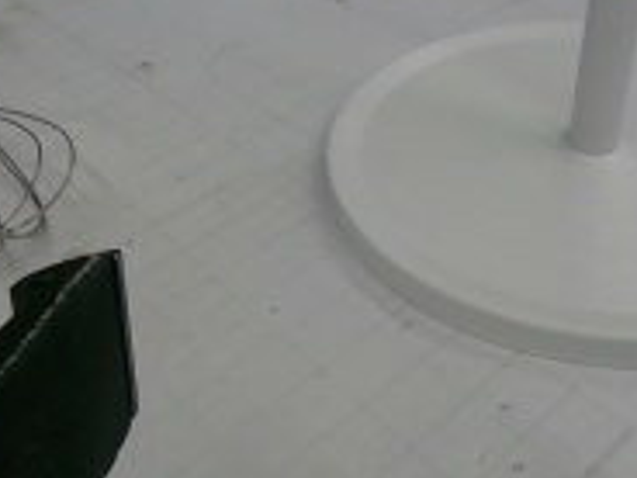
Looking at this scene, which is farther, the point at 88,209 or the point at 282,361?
the point at 88,209

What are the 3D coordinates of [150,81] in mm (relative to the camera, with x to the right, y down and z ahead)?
(-83, -78, 381)

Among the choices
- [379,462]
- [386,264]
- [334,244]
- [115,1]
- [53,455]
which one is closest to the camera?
[53,455]

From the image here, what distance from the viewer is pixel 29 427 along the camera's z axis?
2.97 inches

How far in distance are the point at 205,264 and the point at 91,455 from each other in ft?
0.603

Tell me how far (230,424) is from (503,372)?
3.24 inches

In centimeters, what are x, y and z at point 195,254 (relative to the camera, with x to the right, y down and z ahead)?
(-4.5, 0.6, 27.7)

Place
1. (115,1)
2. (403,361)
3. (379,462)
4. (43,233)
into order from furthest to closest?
(115,1) > (43,233) > (403,361) > (379,462)

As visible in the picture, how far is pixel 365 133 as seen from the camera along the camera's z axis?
0.308m

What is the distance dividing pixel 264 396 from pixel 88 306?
139 millimetres

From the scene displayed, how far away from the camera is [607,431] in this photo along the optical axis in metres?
0.204

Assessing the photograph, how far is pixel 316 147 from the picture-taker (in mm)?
324

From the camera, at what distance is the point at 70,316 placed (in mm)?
87

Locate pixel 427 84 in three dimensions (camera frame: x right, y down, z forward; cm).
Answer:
(4.8, -6.8, 33.3)

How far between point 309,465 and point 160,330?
7.4 cm

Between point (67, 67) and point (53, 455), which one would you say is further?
point (67, 67)

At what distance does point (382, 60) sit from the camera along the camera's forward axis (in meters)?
0.377

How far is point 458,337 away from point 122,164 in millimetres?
168

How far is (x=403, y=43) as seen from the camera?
38.8 cm

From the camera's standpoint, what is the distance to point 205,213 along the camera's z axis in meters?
0.296

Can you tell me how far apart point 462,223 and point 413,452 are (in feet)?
0.287

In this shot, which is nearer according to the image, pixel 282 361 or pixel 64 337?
pixel 64 337

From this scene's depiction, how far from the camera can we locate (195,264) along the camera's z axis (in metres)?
0.273
